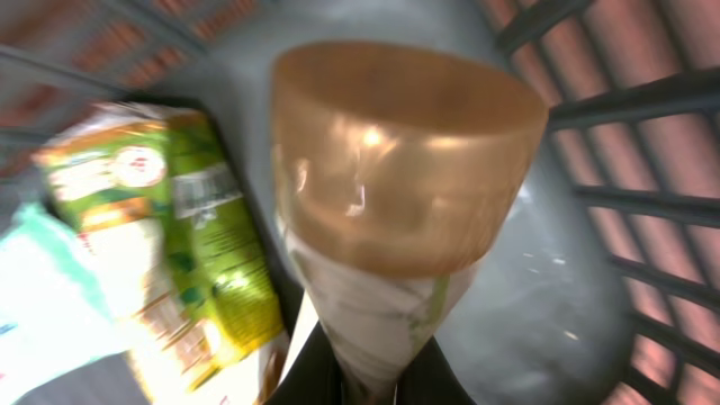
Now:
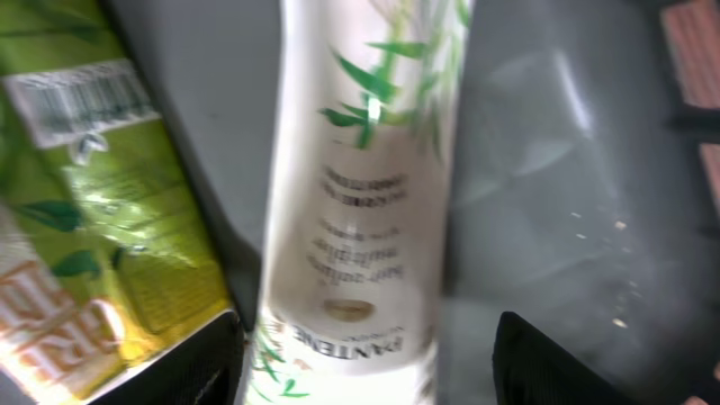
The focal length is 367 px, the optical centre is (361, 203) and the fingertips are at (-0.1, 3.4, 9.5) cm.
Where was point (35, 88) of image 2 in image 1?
[183, 183]
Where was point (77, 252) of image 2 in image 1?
[191, 288]
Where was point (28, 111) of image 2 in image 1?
[177, 197]
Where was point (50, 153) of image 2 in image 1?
[182, 222]
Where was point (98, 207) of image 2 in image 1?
[206, 256]
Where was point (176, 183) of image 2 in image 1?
[253, 240]
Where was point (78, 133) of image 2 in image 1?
[199, 208]
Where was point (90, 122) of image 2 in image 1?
[207, 201]
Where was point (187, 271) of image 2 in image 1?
[259, 301]
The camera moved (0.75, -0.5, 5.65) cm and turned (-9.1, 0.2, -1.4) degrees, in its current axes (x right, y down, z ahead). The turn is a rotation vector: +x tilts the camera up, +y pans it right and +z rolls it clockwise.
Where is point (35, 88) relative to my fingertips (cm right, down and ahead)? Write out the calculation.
Same point in image 1: (183, 183)
Lens distortion: small
Without the rotation = (183, 183) rotated by (9.1, -0.2, 1.4) degrees = (179, 119)
Shift in x = 179 - 35 = 144 px
Pixels from centre = 179 - 361 = -182 px
Depth = (focal length · move right - pixels from centre · move ahead) / shift = (367 · 0.75 - (-182) · 5.65) / 144 = (275.25 - (-1028.3)) / 144 = 1303.55 / 144 = 9.1 cm
Right of the camera = (x - centre x) · depth / focal length = (35 - 361) · 9.1 / 367 = -8.1 cm
Down from the camera = (y - centre y) · depth / focal length = (88 - 203) · 9.1 / 367 = -2.9 cm
Offset = (right, down, depth) - fingertips = (-8.1, -2.9, 9.1) - (-0.1, 3.4, 9.5) = (-8.0, -6.3, -0.4) cm
Would the fingertips close on that exact spot? no
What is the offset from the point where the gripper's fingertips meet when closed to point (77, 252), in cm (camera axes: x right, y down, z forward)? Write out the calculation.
Same point in image 1: (191, 288)
Lens distortion: small
Without the rotation = (191, 288) rotated by (9.1, -0.2, 1.4) degrees = (192, 224)
Shift in x = 192 - 77 = 115 px
Pixels from centre = 192 - 361 = -169 px
Depth = (focal length · move right - pixels from centre · move ahead) / shift = (367 · 0.75 - (-169) · 5.65) / 115 = (275.25 - (-954.85)) / 115 = 1230.1 / 115 = 10.7 cm
Right of the camera = (x - centre x) · depth / focal length = (77 - 361) · 10.7 / 367 = -8.3 cm
Down from the camera = (y - centre y) · depth / focal length = (252 - 203) · 10.7 / 367 = 1.4 cm
Offset = (right, down, depth) - fingertips = (-8.3, 1.4, 10.7) - (-0.1, 3.4, 9.5) = (-8.2, -2.0, 1.2) cm
Would the fingertips close on that exact spot? no
